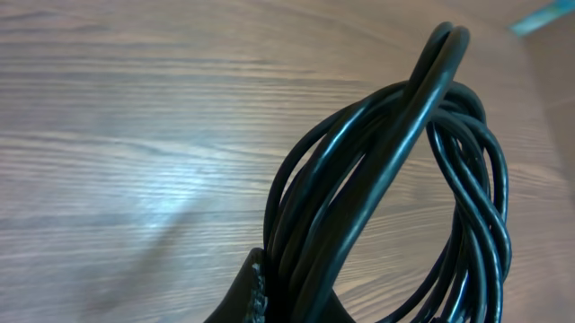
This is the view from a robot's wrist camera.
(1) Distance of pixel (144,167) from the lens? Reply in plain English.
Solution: Roughly 0.280 meters from the viewpoint.
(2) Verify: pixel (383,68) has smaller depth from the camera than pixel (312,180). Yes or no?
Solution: no
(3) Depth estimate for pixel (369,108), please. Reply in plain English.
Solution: Close to 0.087 meters.
